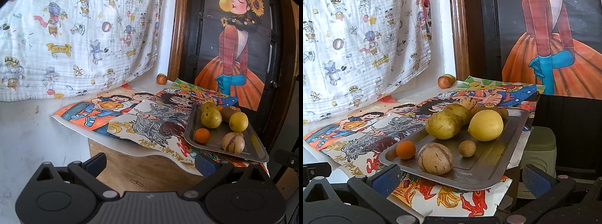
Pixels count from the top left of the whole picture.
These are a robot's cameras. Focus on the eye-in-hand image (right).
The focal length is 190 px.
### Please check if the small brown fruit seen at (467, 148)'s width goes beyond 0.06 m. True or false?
false

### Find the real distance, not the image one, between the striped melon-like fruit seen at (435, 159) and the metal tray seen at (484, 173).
around 0.070 m

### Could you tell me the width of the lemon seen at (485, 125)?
around 0.058 m

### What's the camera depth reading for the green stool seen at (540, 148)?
around 0.800 m

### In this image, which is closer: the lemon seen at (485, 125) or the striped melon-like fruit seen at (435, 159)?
the striped melon-like fruit

